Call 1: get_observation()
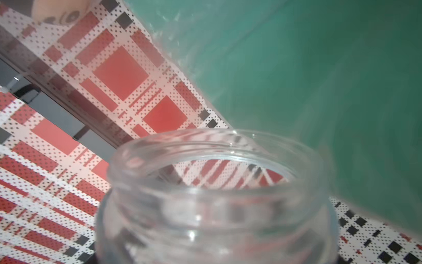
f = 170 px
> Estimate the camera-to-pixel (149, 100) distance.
Approximately 36.9 cm
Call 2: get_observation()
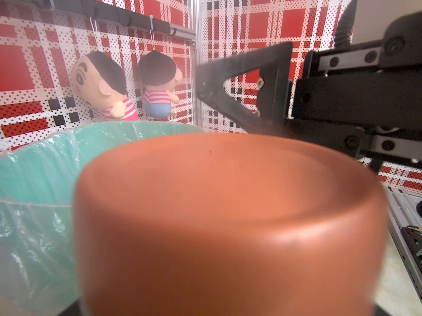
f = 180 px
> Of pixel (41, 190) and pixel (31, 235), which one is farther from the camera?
Pixel (41, 190)
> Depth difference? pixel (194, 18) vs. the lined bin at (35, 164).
Approximately 46.0 cm
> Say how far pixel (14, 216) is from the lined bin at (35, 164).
Approximately 12.0 cm
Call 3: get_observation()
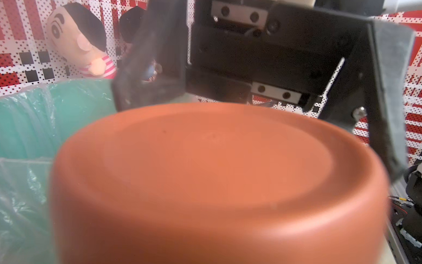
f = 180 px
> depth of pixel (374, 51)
Approximately 8.5 cm
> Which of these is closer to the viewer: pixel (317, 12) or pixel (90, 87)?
Pixel (317, 12)
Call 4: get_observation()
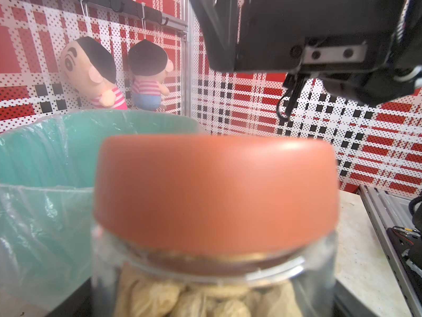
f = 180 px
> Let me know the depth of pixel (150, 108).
Approximately 54.7 cm
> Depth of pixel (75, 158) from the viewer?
Approximately 27.1 cm
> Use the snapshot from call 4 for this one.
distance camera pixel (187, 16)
Approximately 67.9 cm
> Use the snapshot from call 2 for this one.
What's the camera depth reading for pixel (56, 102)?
Approximately 41.9 cm
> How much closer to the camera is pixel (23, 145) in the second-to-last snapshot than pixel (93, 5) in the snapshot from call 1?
8.0 cm
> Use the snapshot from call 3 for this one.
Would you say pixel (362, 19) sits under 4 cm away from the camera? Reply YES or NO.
NO
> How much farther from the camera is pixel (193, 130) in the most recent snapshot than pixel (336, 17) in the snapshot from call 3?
20.4 cm
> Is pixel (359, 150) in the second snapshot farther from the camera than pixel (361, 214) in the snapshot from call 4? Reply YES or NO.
NO
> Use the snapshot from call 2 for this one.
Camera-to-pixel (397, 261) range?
Approximately 35.9 cm
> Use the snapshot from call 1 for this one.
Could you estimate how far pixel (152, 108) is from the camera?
Approximately 37.5 cm
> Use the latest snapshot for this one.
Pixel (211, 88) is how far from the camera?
Approximately 76.8 cm
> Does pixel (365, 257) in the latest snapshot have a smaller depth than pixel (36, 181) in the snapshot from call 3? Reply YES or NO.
NO
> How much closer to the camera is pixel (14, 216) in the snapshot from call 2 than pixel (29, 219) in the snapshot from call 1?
21.3 cm
